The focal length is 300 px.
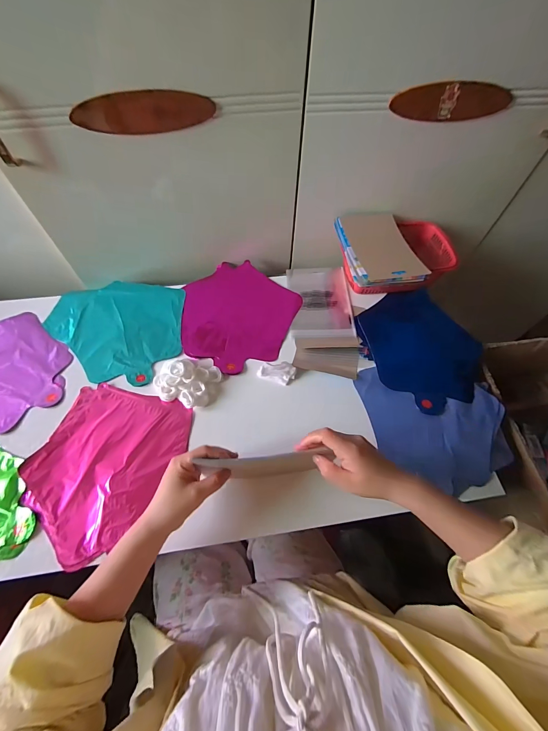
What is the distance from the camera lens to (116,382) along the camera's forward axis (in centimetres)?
52.6

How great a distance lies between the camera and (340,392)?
0.522m

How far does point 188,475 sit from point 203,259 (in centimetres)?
49.7

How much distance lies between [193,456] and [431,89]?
2.065ft

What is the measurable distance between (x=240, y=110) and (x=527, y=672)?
2.677 ft

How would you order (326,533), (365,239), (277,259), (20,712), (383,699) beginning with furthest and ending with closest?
(326,533) → (277,259) → (365,239) → (20,712) → (383,699)

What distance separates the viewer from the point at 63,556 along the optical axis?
0.400 meters

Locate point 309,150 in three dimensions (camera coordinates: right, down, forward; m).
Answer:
(0.070, -0.426, 0.605)

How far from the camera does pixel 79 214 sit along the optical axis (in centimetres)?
54.9

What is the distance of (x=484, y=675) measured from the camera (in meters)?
0.216

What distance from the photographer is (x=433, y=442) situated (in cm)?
48.7

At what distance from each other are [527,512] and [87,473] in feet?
2.294

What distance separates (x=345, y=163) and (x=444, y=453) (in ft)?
1.871

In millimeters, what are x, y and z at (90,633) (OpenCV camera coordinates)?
(-174, 254, 289)

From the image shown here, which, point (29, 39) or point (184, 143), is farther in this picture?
point (184, 143)

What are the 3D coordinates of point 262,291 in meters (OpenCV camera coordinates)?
(-0.024, -0.153, 0.632)

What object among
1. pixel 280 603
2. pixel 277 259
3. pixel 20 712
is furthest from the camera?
pixel 277 259

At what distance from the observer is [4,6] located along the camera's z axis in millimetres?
375

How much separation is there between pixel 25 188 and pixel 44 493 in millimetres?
468

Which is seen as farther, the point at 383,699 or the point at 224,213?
the point at 224,213

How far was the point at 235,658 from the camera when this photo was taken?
0.906 feet

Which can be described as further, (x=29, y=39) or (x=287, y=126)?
(x=287, y=126)

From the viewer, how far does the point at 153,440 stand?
0.480 meters
